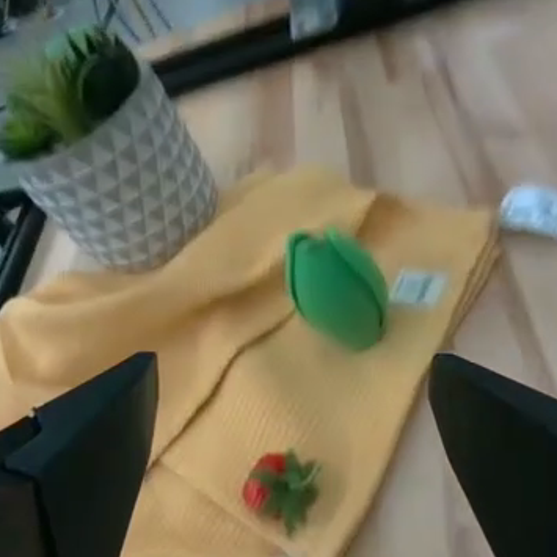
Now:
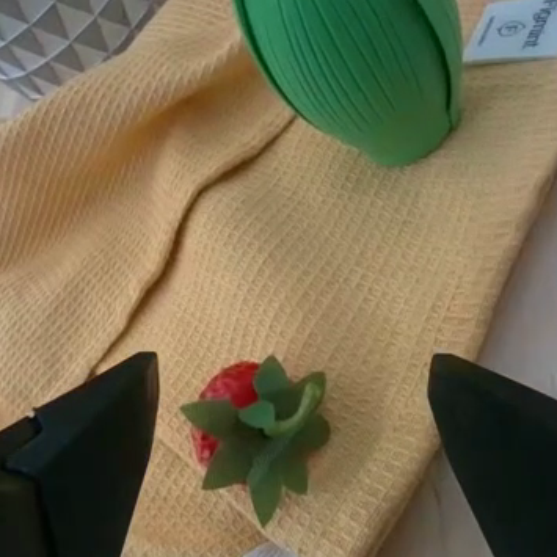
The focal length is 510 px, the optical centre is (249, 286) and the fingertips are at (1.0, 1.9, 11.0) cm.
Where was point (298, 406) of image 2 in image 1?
[309, 474]
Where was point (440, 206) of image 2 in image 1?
[374, 377]
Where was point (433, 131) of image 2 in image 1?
[372, 336]
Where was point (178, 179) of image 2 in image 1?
[223, 341]
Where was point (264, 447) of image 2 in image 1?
[287, 497]
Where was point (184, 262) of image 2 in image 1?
[226, 392]
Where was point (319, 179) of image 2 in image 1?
[307, 352]
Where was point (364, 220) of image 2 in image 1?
[335, 379]
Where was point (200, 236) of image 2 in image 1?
[237, 377]
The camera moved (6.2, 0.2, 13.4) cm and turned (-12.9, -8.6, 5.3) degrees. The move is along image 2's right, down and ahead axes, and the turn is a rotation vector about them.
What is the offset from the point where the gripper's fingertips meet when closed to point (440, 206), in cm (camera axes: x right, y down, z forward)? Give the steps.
In image 1: (374, 377)
Lens distortion: small
Corrected for the turn = (374, 377) rotated by (12.9, 8.6, -5.3) degrees = (460, 247)
Parallax in y = 247 - 206 = 41 px
Pixels from centre = 247 - 286 = -39 px
Depth = (focal length × move down - pixels from centre × move ahead) / parallax = (510 × 0.2 - (-39) × 13.4) / 41 = (102 - (-522.6)) / 41 = 624.6 / 41 = 15.2 cm
Right of the camera = (x - centre x) × depth / focal length = (440 - 249) × 15.2 / 510 = 5.7 cm
Down from the camera = (y - centre y) × depth / focal length = (206 - 286) × 15.2 / 510 = -2.4 cm
From the fingertips = (right, down, depth) - fingertips = (5.7, -2.4, 15.2) - (1.0, 1.9, 11.0) = (4.7, -4.3, 4.2) cm
Between the fingers? no
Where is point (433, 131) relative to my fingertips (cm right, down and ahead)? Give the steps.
In image 1: (372, 336)
Lens distortion: small
Corrected for the turn = (372, 336) rotated by (12.9, 8.6, -5.3) degrees = (457, 204)
Parallax in y = 204 - 131 = 73 px
Pixels from centre = 204 - 286 = -82 px
Depth = (focal length × move down - pixels from centre × move ahead) / parallax = (510 × 0.2 - (-82) × 13.4) / 73 = (102 - (-1098.8)) / 73 = 1200.8 / 73 = 16.4 cm
Right of the camera = (x - centre x) × depth / focal length = (433 - 249) × 16.4 / 510 = 5.9 cm
Down from the camera = (y - centre y) × depth / focal length = (131 - 286) × 16.4 / 510 = -5.0 cm
From the fingertips = (right, down, depth) - fingertips = (5.9, -5.0, 16.4) - (1.0, 1.9, 11.0) = (4.9, -6.9, 5.4) cm
Between the fingers? no
